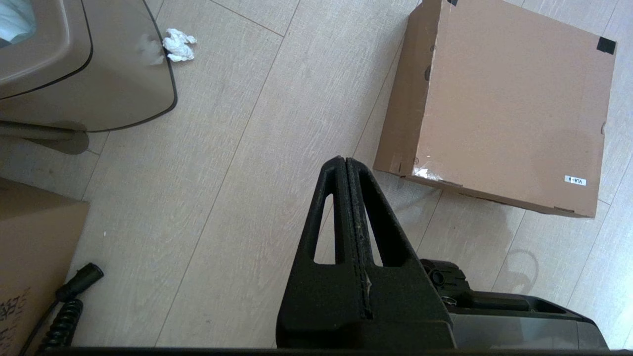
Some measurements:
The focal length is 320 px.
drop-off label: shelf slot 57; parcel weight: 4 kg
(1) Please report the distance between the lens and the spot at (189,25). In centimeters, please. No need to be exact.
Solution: 57
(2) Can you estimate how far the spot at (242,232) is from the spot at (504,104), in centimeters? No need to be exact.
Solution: 52
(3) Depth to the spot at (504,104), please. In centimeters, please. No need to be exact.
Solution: 53
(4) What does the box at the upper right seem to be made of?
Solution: It seems to be made of brown cardboard.
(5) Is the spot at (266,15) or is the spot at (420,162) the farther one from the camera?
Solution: spot at (266,15)
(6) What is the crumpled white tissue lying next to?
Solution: The beige bin-like container.
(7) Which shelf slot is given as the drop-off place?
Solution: The drop-off place is shelf slot 57.
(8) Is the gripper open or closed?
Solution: It is closed.
